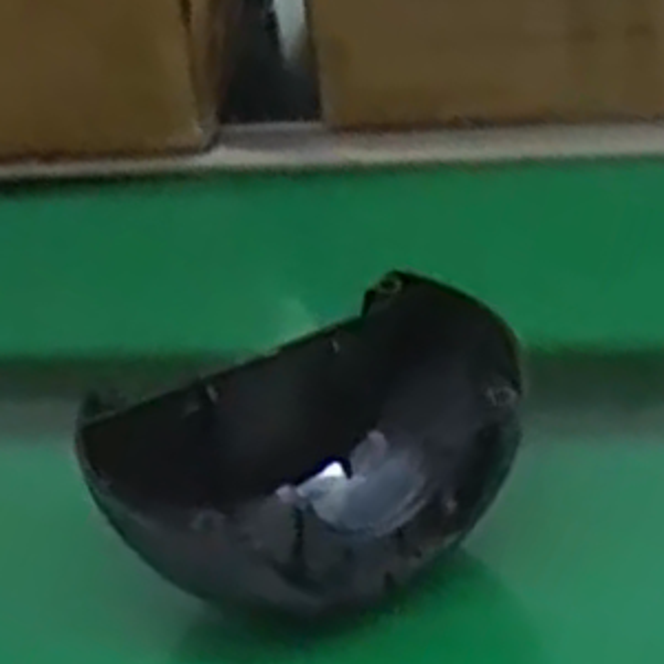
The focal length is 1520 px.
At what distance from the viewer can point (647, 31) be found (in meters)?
0.726

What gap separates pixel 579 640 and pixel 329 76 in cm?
35.1

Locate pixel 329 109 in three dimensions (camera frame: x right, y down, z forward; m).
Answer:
(-0.001, -0.114, 0.781)

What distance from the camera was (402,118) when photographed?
783 millimetres

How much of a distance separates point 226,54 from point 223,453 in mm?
356

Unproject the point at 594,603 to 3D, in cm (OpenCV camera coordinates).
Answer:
(9.2, 9.5, 52.6)

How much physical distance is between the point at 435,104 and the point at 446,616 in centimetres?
34.6

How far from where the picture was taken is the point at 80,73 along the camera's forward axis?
0.784m

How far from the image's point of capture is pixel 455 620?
506mm

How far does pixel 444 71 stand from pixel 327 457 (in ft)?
1.021

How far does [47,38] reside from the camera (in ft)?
2.542

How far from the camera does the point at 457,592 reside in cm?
50.5

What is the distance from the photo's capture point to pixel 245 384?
47.5 centimetres

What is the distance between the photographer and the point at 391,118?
0.782 meters

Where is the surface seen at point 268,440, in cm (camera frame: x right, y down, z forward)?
(-2.0, 3.5, 49.3)

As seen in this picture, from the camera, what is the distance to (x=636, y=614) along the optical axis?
534mm
